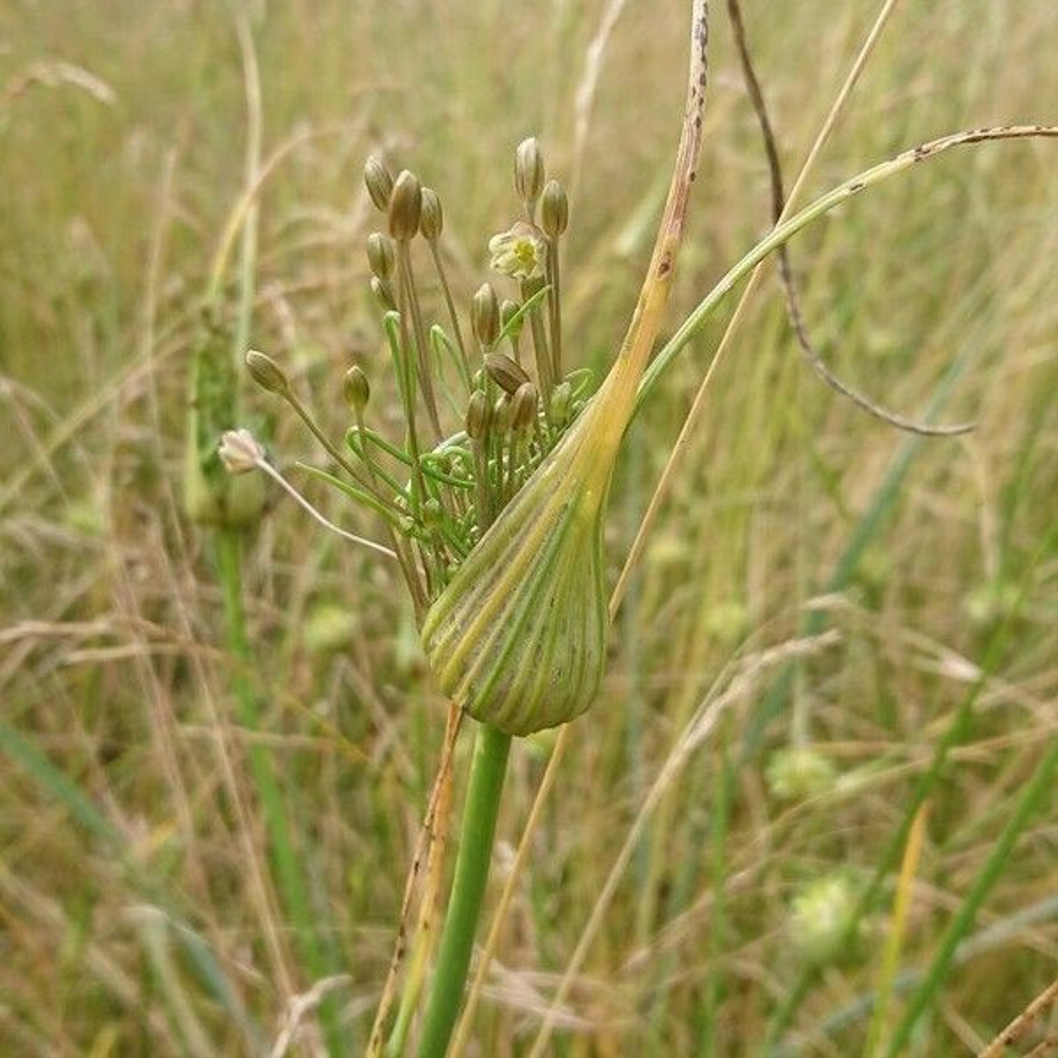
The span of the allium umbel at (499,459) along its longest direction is 1.7 inches.
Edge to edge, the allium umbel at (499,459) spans 1.1 inches.
